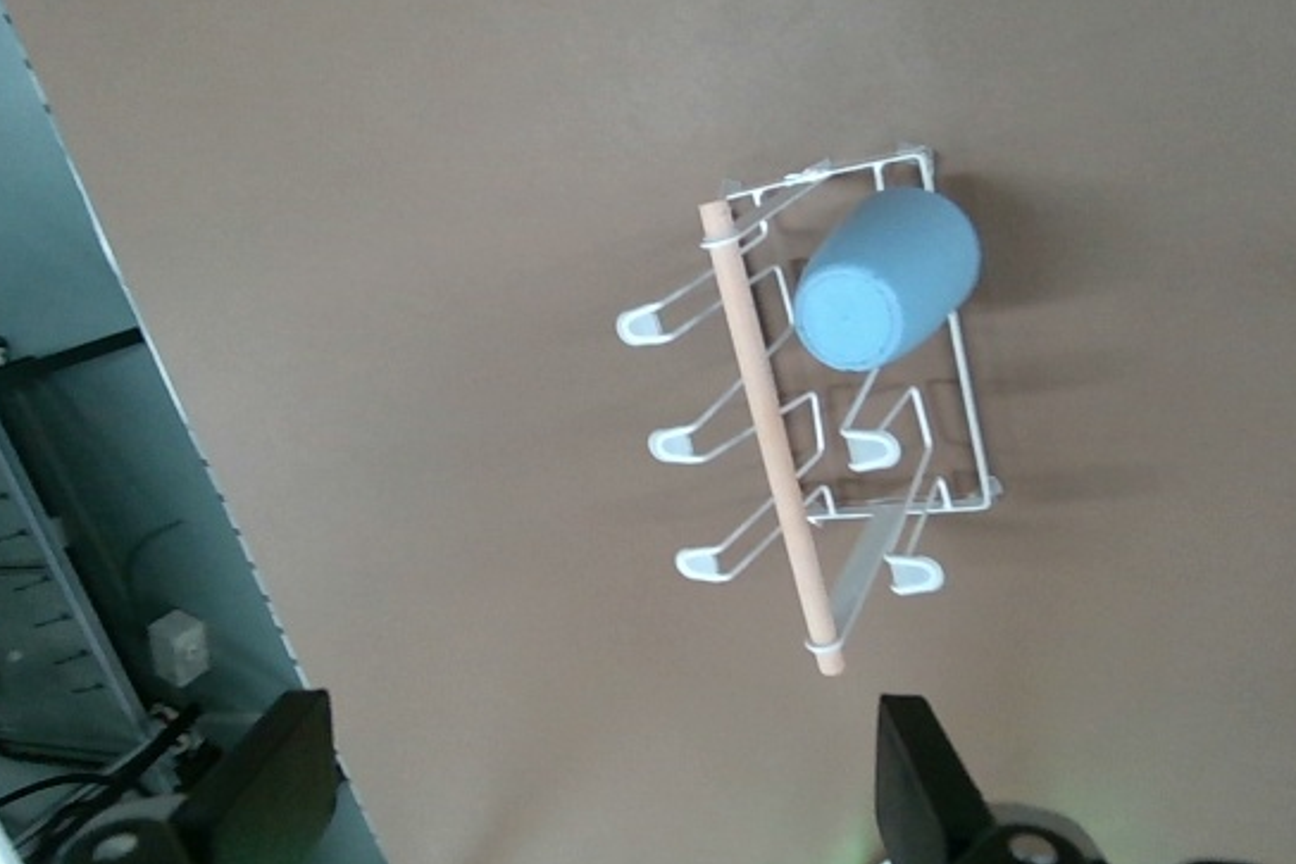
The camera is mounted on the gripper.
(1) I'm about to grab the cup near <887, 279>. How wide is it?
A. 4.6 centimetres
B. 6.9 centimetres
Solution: B. 6.9 centimetres
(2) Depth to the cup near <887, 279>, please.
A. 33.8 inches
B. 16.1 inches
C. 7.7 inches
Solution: B. 16.1 inches
